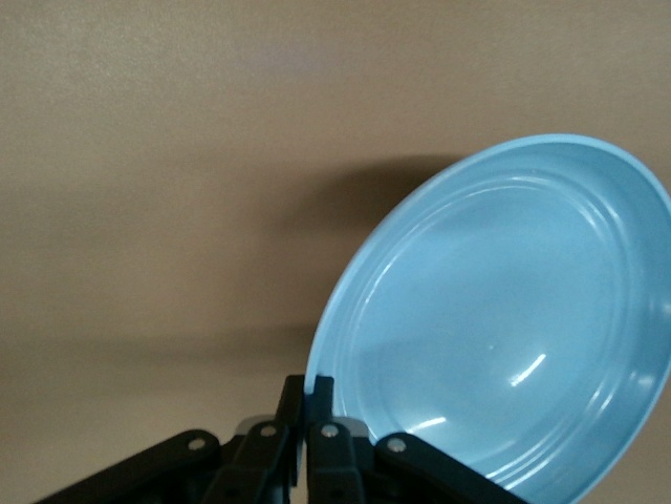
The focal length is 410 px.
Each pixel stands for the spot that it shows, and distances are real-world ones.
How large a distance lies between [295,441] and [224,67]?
0.502ft

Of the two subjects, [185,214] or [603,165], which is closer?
[603,165]

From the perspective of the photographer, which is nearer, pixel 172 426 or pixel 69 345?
pixel 69 345

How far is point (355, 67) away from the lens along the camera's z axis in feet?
0.594

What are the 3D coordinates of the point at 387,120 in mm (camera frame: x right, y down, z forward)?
(23, -62, 189)

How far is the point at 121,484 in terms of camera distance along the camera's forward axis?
94mm

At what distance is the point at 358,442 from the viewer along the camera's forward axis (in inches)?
4.75

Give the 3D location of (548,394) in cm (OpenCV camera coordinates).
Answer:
(11.0, 7.4, 21.1)

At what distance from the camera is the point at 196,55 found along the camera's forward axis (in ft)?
0.570

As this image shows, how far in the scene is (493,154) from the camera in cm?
14.4

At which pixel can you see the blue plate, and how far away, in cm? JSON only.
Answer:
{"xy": [493, 327], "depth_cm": 19.2}

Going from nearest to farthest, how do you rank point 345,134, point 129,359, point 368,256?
point 368,256, point 345,134, point 129,359

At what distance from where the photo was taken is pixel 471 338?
0.191m

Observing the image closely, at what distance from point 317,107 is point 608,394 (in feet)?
0.684

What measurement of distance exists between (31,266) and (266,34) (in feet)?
0.512

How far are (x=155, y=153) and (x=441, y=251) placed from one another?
13.5 cm

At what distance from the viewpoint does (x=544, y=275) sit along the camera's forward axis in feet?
0.615

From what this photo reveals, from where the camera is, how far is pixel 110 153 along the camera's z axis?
0.599 feet
